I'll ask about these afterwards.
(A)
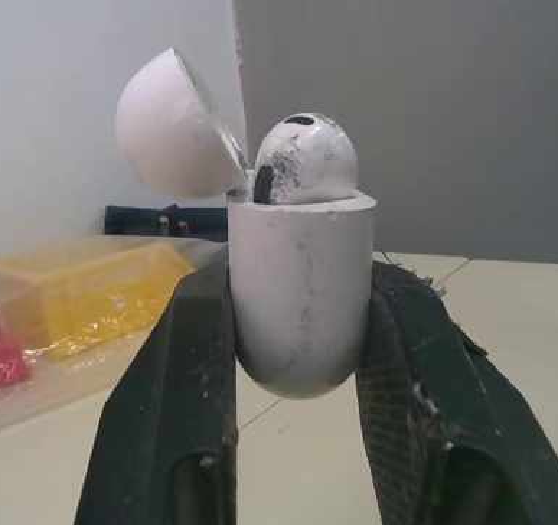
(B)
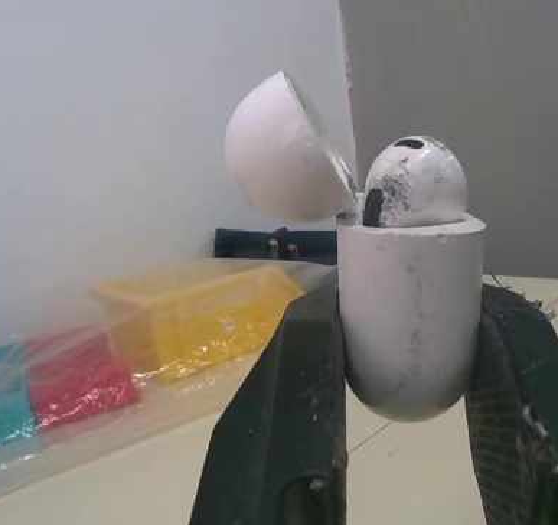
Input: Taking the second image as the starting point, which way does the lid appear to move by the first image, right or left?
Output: left
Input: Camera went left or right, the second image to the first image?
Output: right
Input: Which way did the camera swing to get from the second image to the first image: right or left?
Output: right
